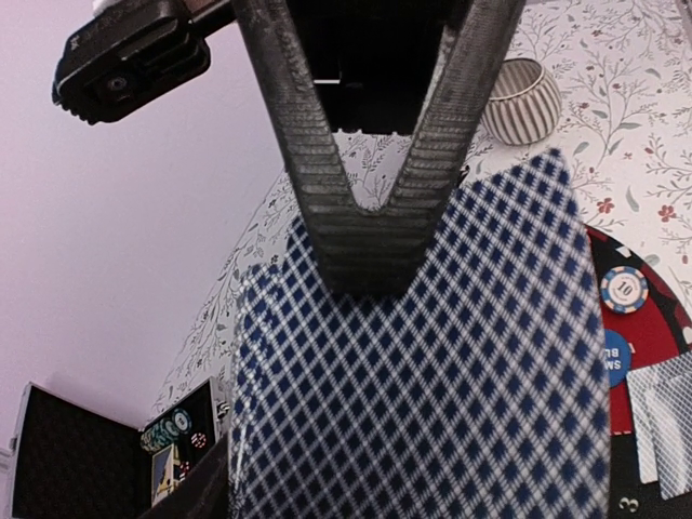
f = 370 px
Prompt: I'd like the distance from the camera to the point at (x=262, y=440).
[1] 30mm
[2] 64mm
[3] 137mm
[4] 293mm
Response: 2

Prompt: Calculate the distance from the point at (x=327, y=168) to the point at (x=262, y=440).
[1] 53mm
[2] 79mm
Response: 1

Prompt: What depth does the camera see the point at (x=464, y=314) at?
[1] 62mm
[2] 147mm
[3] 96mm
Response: 1

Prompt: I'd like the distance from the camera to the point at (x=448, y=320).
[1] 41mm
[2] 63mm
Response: 2

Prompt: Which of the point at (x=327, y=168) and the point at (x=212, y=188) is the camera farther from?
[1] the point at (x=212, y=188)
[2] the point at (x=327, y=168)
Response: 1

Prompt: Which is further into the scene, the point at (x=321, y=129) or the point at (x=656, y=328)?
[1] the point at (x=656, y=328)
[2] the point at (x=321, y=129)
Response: 1

